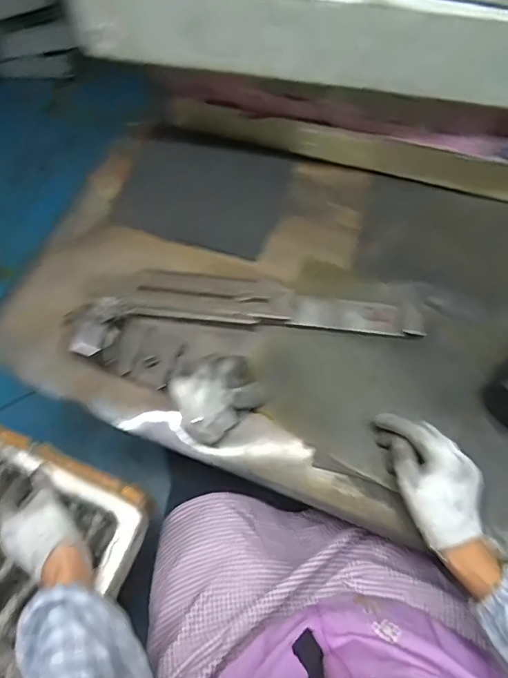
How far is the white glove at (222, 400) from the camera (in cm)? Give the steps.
Edge pixels: (181, 423), (258, 383)
Real size ≈ 8.9 cm
Apparent size = √((258 - 181)² + (423 - 383)²) = 87 px
Focal length ≈ 490 px
Depth = focal length × real size / apparent size = 490 × 8.9 / 87 = 50.1 cm
